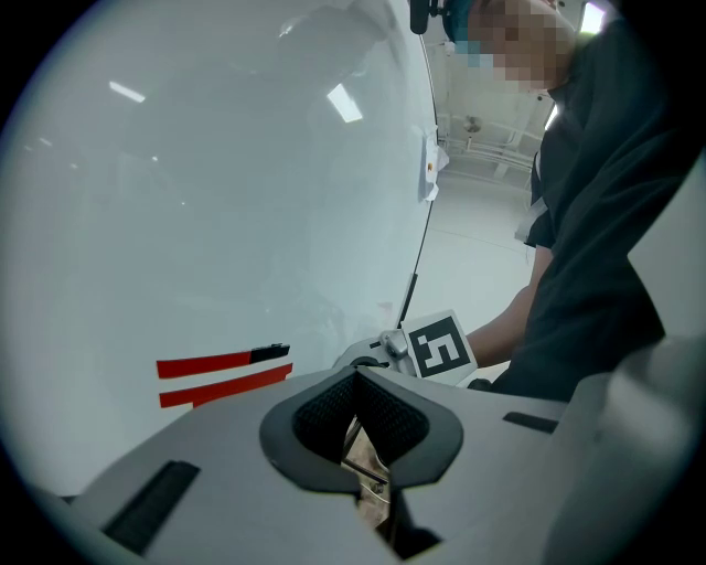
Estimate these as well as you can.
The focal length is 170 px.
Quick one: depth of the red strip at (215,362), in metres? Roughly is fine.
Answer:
About 0.07 m.
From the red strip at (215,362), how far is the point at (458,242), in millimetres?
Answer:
About 2338 mm.
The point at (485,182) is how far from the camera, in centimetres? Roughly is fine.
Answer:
The camera is 180 cm from the point at (485,182).
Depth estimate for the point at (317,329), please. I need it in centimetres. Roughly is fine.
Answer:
The depth is 16 cm.
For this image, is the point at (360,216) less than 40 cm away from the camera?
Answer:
Yes.
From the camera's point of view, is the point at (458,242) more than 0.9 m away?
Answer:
Yes.
